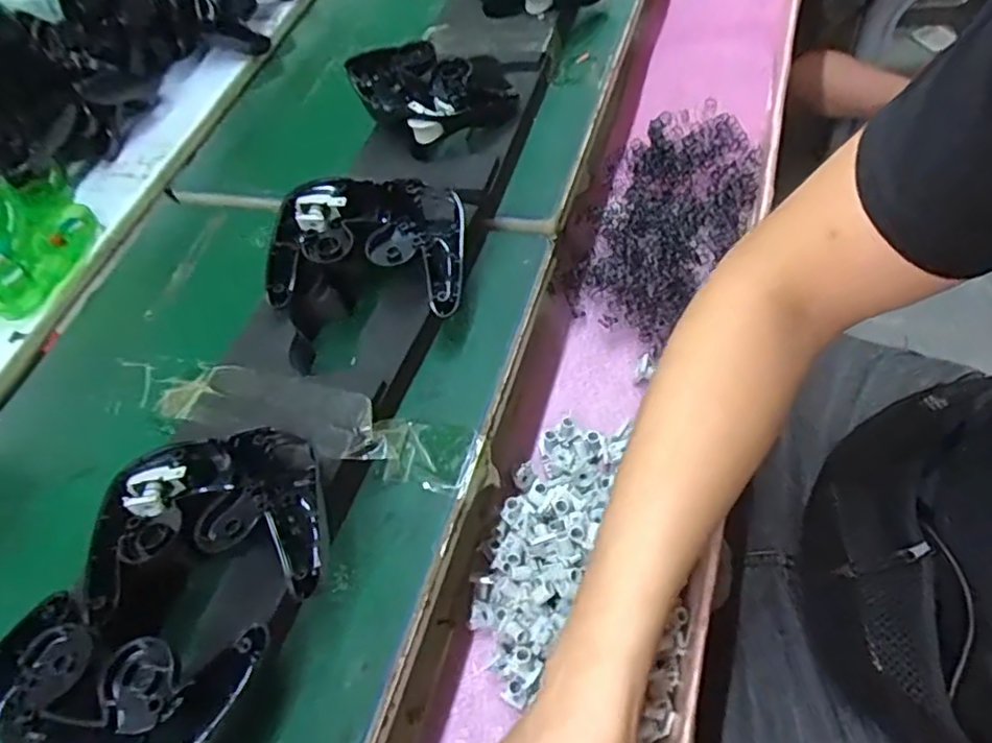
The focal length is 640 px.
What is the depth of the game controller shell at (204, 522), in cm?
36.1
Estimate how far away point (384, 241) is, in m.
0.431
